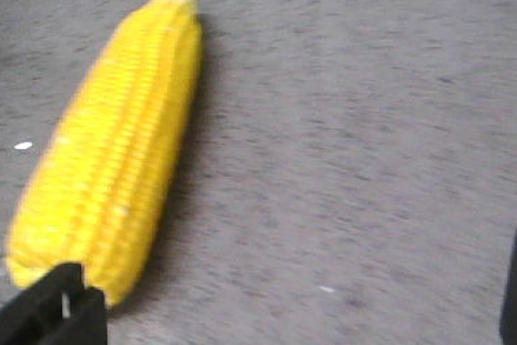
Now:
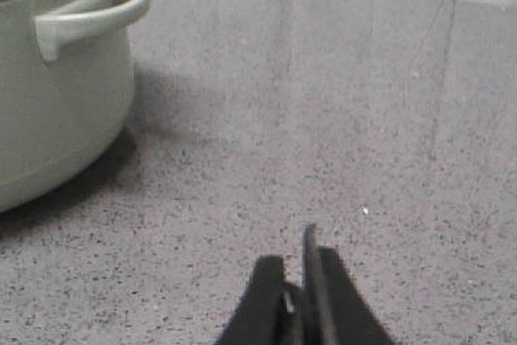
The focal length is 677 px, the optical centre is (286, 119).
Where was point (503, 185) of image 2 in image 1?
[381, 54]
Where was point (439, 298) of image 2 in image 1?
[316, 233]
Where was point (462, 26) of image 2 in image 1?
out of view
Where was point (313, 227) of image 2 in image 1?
hidden
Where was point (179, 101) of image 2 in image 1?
out of view
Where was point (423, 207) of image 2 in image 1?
[290, 106]
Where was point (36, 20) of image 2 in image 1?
out of view
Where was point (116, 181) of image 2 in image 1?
out of view
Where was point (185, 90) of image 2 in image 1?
out of view
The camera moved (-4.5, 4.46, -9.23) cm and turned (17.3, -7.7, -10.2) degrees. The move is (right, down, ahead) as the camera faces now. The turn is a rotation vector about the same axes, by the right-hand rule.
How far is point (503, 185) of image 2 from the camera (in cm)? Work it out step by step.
Match in image 1: (381, 54)
Lens distortion: small
With the camera's turn undone = (381, 54) rotated by (-17.3, 7.7, 10.2) degrees = (471, 289)
Disparity in y = 289 - 185 = 104 px
Pixels from centre = 289 - 119 = 170 px
Depth = (focal length * move down - pixels from centre * move ahead) / disparity = (677 * 4.46 - 170 * (-9.23)) / 104 = (3019.42 - (-1569.1)) / 104 = 4588.52 / 104 = 44.1 cm
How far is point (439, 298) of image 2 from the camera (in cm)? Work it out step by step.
Match in image 1: (316, 233)
Lens distortion: small
With the camera's turn undone = (316, 233) rotated by (-17.3, 7.7, 10.2) degrees = (374, 477)
Disparity in y = 477 - 298 = 179 px
Pixels from centre = 477 - 119 = 358 px
Depth = (focal length * move down - pixels from centre * move ahead) / disparity = (677 * 4.46 - 358 * (-9.23)) / 179 = (3019.42 - (-3304.34)) / 179 = 6323.76 / 179 = 35.3 cm
